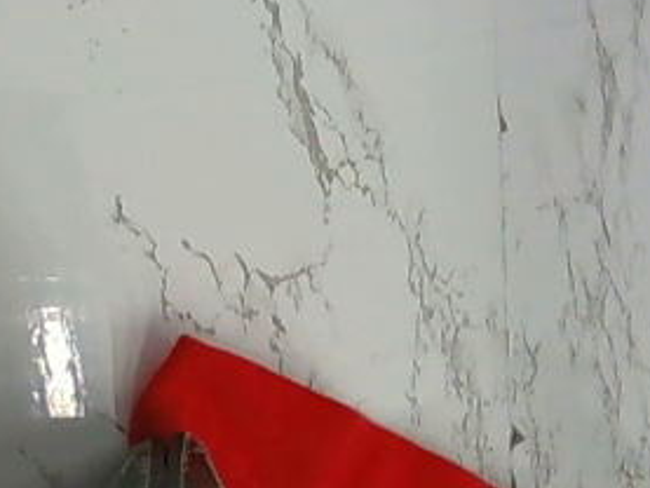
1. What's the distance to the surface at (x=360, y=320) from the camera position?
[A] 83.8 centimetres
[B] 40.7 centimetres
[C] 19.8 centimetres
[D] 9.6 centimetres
[C] 19.8 centimetres
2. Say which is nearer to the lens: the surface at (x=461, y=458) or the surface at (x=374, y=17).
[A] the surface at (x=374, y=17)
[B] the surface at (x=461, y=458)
[A] the surface at (x=374, y=17)
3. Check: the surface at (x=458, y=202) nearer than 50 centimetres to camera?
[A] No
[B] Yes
[B] Yes
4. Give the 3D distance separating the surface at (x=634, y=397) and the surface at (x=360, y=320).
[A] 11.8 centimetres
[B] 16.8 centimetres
[B] 16.8 centimetres
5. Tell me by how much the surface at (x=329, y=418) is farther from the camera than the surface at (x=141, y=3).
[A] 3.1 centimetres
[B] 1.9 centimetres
[A] 3.1 centimetres
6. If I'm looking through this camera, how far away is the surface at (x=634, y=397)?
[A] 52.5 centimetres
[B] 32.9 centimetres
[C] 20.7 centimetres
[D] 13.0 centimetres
[B] 32.9 centimetres
